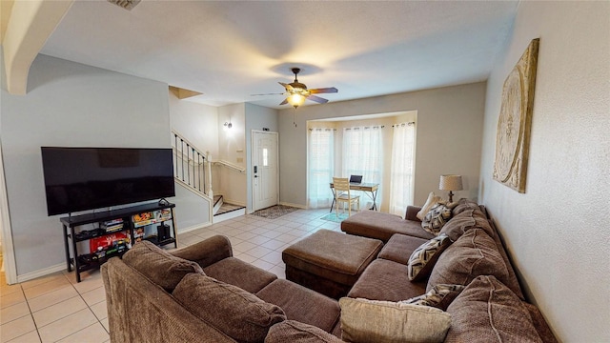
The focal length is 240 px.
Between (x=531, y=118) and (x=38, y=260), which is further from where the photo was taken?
(x=38, y=260)

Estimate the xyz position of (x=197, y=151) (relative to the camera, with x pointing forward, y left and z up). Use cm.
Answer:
(463, 211, 38)

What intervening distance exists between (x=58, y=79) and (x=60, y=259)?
226 cm

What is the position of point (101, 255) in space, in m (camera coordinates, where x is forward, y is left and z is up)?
(2.95, 2.55, -1.06)

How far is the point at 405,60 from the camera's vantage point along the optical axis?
2.96 m

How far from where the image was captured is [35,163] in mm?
2791

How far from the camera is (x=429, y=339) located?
920 millimetres

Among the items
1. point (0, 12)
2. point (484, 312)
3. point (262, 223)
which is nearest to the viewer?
point (484, 312)

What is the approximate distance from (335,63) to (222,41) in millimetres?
1399

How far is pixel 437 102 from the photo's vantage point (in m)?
4.24

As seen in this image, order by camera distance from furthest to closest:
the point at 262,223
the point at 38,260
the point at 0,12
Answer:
1. the point at 262,223
2. the point at 38,260
3. the point at 0,12

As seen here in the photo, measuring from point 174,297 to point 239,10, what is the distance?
6.90 feet

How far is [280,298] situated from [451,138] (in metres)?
4.01

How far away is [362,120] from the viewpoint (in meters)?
5.74

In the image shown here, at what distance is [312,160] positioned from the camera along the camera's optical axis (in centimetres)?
613

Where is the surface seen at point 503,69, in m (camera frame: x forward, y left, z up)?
(2.44, -2.05, 1.06)

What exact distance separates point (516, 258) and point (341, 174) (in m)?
4.59

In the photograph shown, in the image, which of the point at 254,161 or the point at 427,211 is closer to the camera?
the point at 427,211

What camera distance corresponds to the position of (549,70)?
119 centimetres

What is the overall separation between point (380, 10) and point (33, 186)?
4202mm

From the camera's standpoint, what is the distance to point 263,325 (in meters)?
0.98

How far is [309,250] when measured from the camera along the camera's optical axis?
2.49 meters

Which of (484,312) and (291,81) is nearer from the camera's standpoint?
(484,312)
